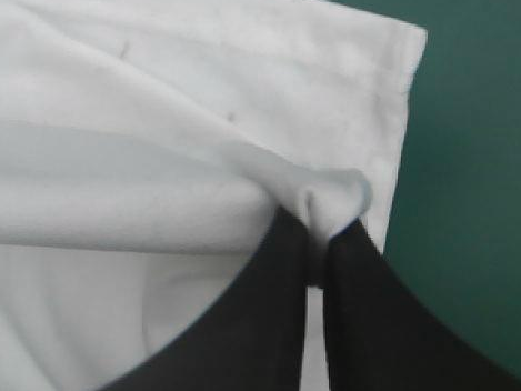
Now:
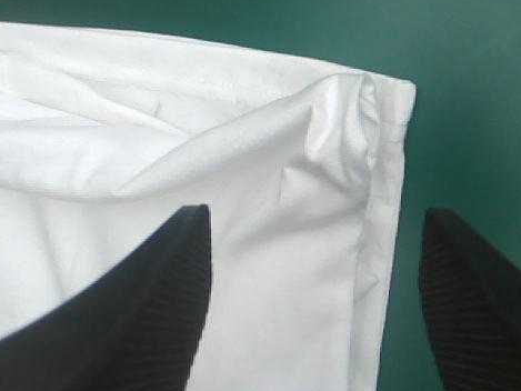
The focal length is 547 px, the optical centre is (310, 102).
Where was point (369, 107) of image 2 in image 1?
[376, 57]
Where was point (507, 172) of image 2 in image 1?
[517, 127]
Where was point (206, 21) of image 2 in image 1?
out of view
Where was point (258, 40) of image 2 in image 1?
out of view
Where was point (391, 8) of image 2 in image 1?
out of view
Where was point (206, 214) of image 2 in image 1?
on the gripper
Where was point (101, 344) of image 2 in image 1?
on the gripper
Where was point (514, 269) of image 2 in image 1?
on the gripper
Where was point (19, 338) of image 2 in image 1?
on the gripper
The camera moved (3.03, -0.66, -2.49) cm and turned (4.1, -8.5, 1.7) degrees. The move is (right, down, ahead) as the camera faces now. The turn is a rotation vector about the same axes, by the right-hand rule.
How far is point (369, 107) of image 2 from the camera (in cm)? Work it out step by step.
Same point in image 1: (376, 57)
Lens distortion: small
With the camera's turn undone = (376, 57) rotated by (-4.1, 8.5, -1.7) degrees = (459, 92)
Disparity in x = 459 - 369 = 90 px
Pixels from centre = 459 - 310 = 149 px
Depth = (focal length × move right - pixels from centre × move ahead) / disparity = (547 × 3.03 - 149 × (-2.49)) / 90 = (1657.41 - (-371.01)) / 90 = 2028.42 / 90 = 22.5 cm
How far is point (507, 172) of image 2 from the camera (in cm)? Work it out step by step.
Same point in image 1: (517, 127)
Lens distortion: small
With the camera's turn undone = (517, 127) rotated by (-4.1, 8.5, -1.7) degrees = (619, 162)
Disparity in x = 619 - 507 = 112 px
Pixels from centre = 619 - 310 = 309 px
Depth = (focal length × move right - pixels from centre × move ahead) / disparity = (547 × 3.03 - 309 × (-2.49)) / 112 = (1657.41 - (-769.41)) / 112 = 2426.82 / 112 = 21.7 cm
